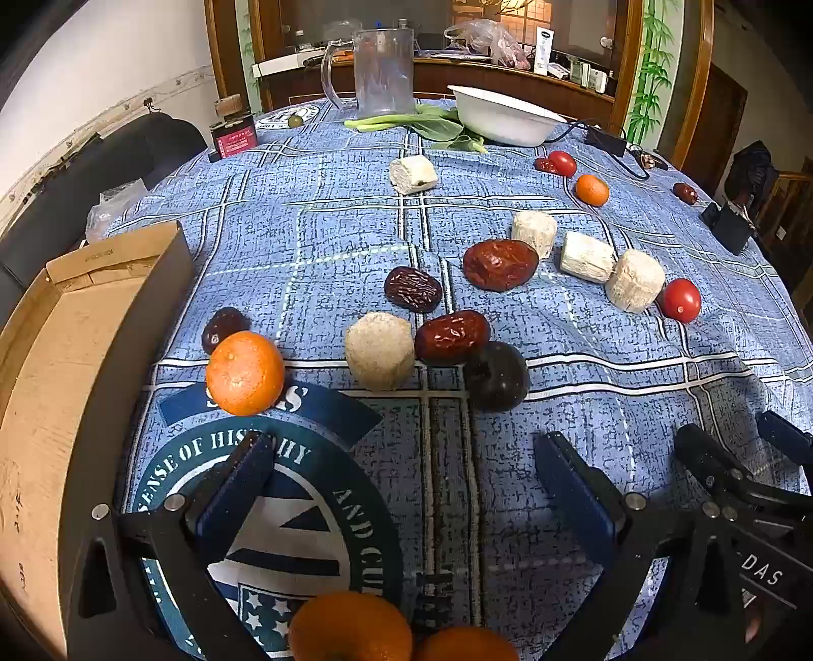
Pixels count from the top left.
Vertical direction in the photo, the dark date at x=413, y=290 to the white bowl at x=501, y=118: up.
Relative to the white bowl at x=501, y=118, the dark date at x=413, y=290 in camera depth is closer.
